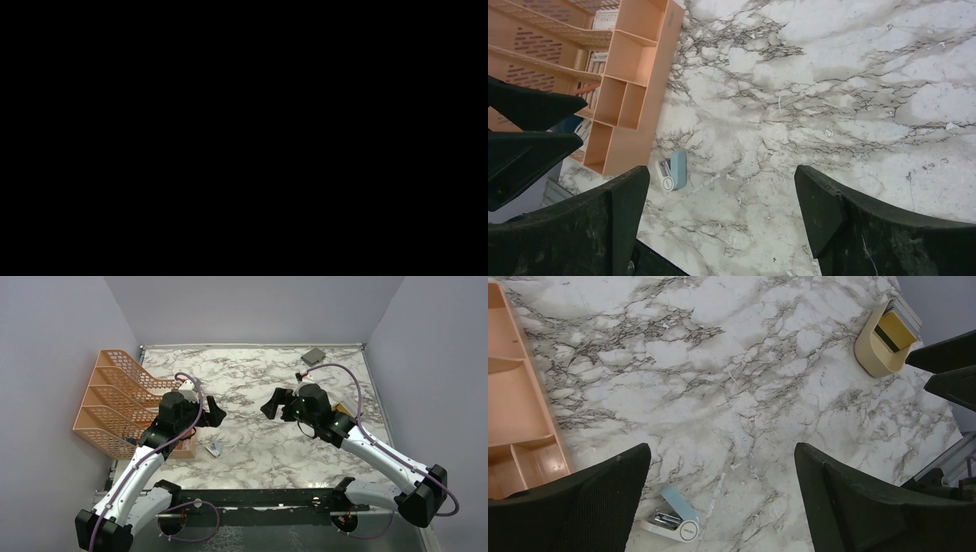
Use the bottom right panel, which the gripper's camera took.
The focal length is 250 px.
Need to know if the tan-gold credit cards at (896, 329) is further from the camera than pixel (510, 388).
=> yes
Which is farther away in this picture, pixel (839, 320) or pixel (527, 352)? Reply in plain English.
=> Pixel (839, 320).
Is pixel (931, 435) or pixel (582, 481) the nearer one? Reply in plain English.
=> pixel (582, 481)
